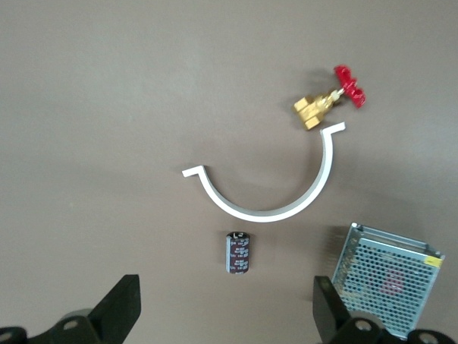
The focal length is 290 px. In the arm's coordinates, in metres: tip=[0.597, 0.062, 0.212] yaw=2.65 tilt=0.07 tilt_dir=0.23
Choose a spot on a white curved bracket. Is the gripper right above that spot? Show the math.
White curved bracket: pixel (274, 215)
Going straight down, the gripper lands at: (246, 205)
Error right in the picture ≈ 0.035 m
Error up in the picture ≈ -0.008 m
Picture right, in the arm's axes = (cos(yaw), sin(yaw)) = (cos(2.65), sin(2.65)) = (-0.882, 0.472)
Picture up, in the arm's axes = (-sin(yaw), cos(yaw)) = (-0.472, -0.882)
Move = error right · picture right + error up · picture up = 0.035 · (-0.882, 0.472) + (-0.008) · (-0.472, -0.882) = (-0.027, 0.024) m
Goal = tip + move = (0.597, 0.062) + (-0.027, 0.024) = (0.570, 0.086) m
Length of the move = √((-0.027)² + 0.024²) = 0.036 m
Lined up (within 0.02 m)? 0.036 ≥ 0.02, so no
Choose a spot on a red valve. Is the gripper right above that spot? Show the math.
Red valve: pixel (352, 91)
Going straight down, the gripper lands at: (246, 205)
Error right in the picture ≈ 0.118 m
Error up in the picture ≈ 0.133 m
Picture right, in the arm's axes = (cos(yaw), sin(yaw)) = (cos(2.65), sin(2.65)) = (-0.882, 0.472)
Picture up, in the arm's axes = (-sin(yaw), cos(yaw)) = (-0.472, -0.882)
Move = error right · picture right + error up · picture up = 0.118 · (-0.882, 0.472) + 0.133 · (-0.472, -0.882) = (-0.167, -0.062) m
Goal = tip + move = (0.597, 0.062) + (-0.167, -0.062) = (0.430, 0.000) m
Length of the move = √((-0.167)² + (-0.062)²) = 0.178 m
Lined up (within 0.02 m)? 0.178 ≥ 0.02, so no
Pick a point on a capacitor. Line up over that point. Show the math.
Capacitor: pixel (236, 239)
Going straight down, the gripper lands at: (246, 205)
Error right in the picture ≈ -0.011 m
Error up in the picture ≈ -0.038 m
Picture right, in the arm's axes = (cos(yaw), sin(yaw)) = (cos(2.65), sin(2.65)) = (-0.882, 0.472)
Picture up, in the arm's axes = (-sin(yaw), cos(yaw)) = (-0.472, -0.882)
Move = error right · picture right + error up · picture up = -0.011 · (-0.882, 0.472) + (-0.038) · (-0.472, -0.882) = (0.028, 0.028) m
Goal = tip + move = (0.597, 0.062) + (0.028, 0.028) = (0.625, 0.090) m
Length of the move = √(0.028² + 0.028²) = 0.040 m
Lined up already (within 0.02 m)? 0.040 ≥ 0.02, so no
